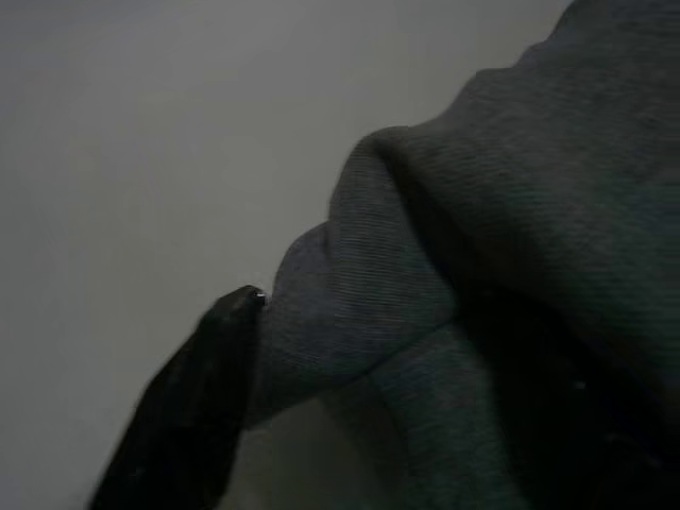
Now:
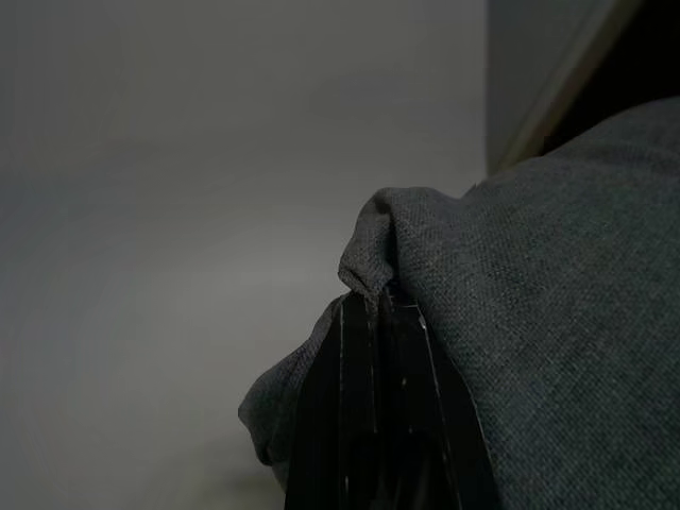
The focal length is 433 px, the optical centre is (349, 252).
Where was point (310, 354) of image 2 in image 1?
on the gripper
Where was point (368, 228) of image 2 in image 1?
moved
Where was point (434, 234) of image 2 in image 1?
moved
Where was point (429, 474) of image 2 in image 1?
on the gripper
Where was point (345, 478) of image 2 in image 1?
on the gripper
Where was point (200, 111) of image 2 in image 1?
out of view
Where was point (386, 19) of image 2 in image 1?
out of view
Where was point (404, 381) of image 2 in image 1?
on the gripper
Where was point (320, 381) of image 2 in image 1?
on the gripper
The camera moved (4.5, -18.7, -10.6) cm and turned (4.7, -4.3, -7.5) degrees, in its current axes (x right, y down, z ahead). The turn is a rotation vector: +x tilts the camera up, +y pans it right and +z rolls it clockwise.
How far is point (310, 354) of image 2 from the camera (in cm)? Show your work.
In image 1: it moves with the camera, so can't triangulate
Depth ≈ 10.3 cm
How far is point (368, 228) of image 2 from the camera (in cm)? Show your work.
In image 1: it moved, so can't triangulate
Depth ≈ 11.5 cm
